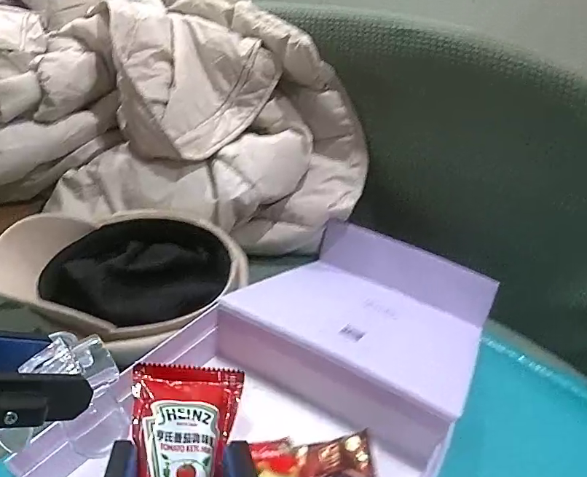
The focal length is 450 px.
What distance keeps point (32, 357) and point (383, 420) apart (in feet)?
0.87

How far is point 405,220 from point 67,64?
0.47 meters

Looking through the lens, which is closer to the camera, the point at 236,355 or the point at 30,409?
the point at 30,409

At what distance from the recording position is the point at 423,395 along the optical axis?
310 millimetres

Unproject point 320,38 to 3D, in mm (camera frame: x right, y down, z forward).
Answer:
(50, -269, 565)

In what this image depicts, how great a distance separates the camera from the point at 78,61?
49.5 centimetres

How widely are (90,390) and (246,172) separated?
39.3 cm

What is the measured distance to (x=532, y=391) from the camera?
40.8cm

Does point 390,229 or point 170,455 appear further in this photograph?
point 390,229

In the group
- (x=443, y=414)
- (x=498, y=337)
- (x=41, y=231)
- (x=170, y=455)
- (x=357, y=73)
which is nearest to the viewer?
(x=170, y=455)

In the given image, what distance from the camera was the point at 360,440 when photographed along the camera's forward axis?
1.009 ft

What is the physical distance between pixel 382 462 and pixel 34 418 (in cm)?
27.6

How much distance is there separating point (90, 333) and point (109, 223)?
0.16m

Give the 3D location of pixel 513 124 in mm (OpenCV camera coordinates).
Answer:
(257, -140, 461)

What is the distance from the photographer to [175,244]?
47.5 cm

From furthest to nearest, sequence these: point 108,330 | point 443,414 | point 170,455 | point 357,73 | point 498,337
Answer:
point 357,73 > point 498,337 > point 108,330 > point 443,414 > point 170,455

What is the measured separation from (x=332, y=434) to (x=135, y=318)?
19.8 centimetres

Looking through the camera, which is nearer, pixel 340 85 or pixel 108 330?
pixel 108 330

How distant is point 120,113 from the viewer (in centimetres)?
51.0

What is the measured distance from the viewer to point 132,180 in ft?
1.66

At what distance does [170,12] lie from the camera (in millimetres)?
633

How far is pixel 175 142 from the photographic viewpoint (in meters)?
0.52

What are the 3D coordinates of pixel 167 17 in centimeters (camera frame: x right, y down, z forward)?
(-15.7, -33.0, 58.0)
